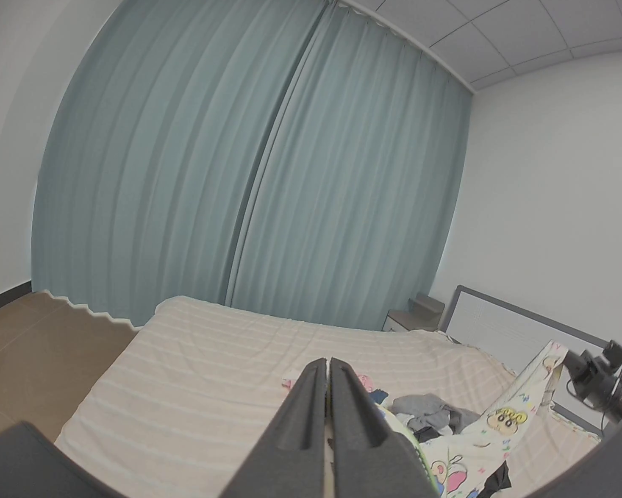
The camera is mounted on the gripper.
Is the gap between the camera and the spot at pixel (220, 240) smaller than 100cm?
No
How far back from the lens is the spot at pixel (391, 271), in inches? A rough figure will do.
Roughly 68in.
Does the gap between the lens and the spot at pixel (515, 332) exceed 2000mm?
No
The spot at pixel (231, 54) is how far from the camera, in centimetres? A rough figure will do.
112cm or so.
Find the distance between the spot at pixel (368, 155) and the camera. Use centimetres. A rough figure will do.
The depth is 152cm.
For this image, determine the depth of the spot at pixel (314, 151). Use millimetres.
That's 1402mm.
